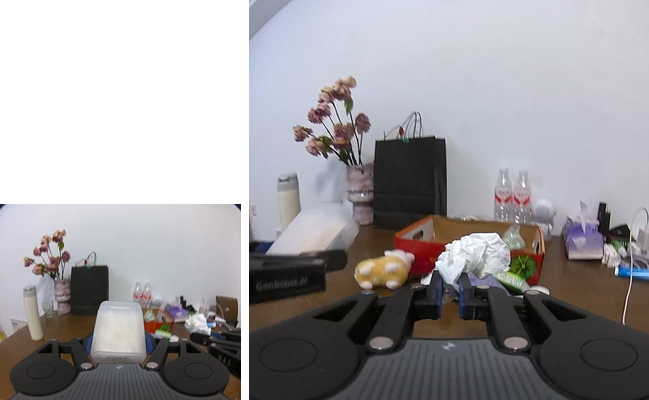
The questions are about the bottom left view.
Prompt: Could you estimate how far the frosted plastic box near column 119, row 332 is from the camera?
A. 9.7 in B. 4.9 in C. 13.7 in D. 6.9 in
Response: B

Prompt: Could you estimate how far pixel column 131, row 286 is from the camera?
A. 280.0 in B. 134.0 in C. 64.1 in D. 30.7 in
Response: D

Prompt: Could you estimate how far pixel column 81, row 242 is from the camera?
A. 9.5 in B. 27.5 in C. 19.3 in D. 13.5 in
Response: B

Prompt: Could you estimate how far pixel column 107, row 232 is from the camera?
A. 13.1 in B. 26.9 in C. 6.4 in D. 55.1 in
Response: B

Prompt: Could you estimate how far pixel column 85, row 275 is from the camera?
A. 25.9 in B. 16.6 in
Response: A

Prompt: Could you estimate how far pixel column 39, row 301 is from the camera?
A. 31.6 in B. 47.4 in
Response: A

